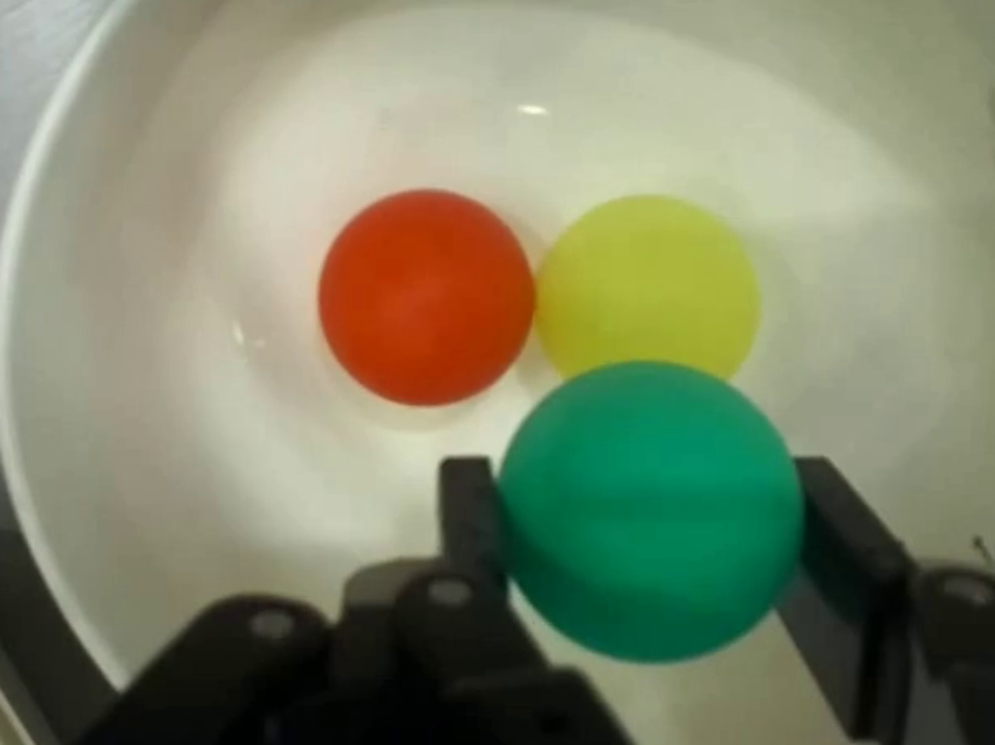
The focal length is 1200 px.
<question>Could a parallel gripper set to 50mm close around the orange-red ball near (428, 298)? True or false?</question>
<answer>True.</answer>
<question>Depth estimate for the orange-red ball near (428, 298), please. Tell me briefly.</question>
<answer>About 210mm from the camera.</answer>
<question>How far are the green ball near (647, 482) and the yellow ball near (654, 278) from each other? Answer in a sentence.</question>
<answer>They're about 67mm apart.</answer>
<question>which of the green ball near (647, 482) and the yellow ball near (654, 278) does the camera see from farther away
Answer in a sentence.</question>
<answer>The yellow ball is further away.</answer>
